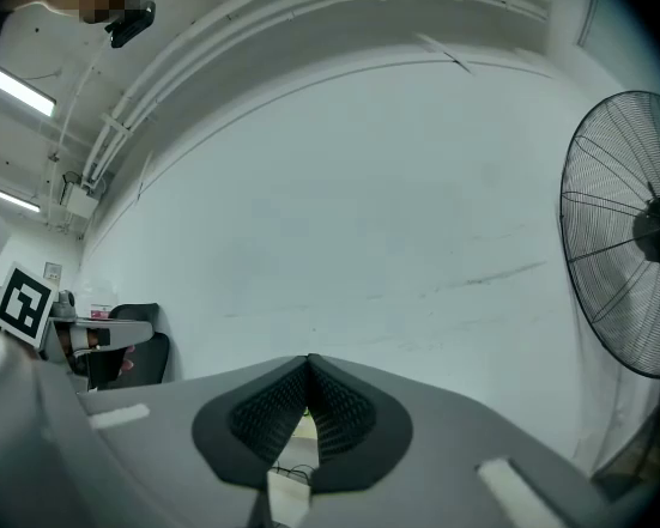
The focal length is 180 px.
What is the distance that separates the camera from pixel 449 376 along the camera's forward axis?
0.36 meters

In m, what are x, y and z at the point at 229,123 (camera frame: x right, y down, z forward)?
(-0.573, -0.846, 0.829)

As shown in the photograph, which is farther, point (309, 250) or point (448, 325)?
point (309, 250)

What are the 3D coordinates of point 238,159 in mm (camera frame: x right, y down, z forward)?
(-404, -483, 704)

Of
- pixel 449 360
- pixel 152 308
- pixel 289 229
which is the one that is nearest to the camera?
pixel 449 360

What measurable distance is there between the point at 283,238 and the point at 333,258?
175 mm

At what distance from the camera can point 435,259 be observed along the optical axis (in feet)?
1.43

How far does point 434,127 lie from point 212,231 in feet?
3.02

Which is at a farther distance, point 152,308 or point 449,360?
point 152,308

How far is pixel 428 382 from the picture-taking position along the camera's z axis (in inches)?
14.57

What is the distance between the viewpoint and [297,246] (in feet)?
1.75

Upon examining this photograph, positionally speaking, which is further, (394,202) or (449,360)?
(394,202)

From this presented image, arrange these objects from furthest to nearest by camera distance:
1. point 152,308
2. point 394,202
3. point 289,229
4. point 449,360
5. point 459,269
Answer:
point 152,308 → point 289,229 → point 394,202 → point 459,269 → point 449,360

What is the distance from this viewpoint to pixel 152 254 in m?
0.75

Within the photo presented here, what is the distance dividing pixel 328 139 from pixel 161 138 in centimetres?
213.8

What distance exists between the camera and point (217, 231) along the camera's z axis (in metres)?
0.63

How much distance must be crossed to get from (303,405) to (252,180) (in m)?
0.76

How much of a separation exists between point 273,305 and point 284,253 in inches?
6.39

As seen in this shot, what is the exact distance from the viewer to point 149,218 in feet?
2.82

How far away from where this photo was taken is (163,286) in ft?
2.17

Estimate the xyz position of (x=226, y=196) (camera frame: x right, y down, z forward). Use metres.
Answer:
(-0.425, -0.286, 0.664)

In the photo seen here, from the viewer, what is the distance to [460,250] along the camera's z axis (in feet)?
1.39

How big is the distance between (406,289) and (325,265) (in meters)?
0.22
